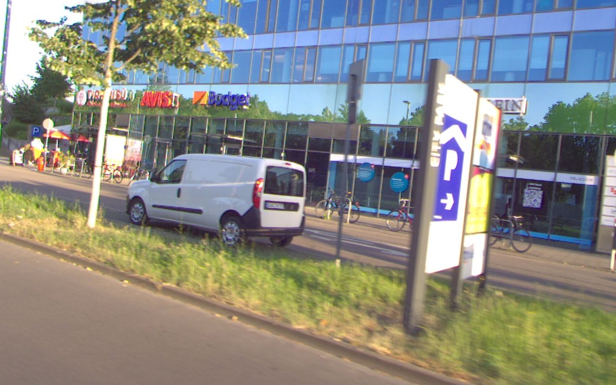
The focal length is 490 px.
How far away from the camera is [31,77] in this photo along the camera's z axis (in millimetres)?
56064

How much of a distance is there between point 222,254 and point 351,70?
138 inches

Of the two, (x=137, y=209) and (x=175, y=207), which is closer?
(x=175, y=207)

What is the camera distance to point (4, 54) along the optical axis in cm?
1328

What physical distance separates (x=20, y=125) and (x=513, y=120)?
50495mm

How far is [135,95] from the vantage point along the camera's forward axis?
3047cm

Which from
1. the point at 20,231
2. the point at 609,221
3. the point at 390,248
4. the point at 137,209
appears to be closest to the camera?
the point at 20,231

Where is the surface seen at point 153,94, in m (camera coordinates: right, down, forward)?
(-8.91, -5.46, 29.02)

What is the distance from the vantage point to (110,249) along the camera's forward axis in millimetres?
7690

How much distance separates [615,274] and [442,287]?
23.7 feet

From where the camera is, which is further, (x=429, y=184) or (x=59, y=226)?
(x=59, y=226)

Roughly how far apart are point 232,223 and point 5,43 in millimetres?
8303

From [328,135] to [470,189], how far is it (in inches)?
629

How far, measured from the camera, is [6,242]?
8366mm

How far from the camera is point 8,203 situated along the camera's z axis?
11640mm

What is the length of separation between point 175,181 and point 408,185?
1103cm

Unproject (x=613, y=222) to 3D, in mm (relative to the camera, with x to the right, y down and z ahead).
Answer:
(9701, 920, 15051)

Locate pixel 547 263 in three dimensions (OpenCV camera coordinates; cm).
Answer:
(642, 184, 1283)

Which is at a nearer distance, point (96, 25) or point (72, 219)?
point (96, 25)

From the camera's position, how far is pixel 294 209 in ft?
34.7

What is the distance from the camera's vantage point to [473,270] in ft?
23.0

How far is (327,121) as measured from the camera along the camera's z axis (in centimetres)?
2225

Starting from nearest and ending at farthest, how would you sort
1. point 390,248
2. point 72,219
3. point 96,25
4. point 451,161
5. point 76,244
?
1. point 451,161
2. point 76,244
3. point 96,25
4. point 72,219
5. point 390,248
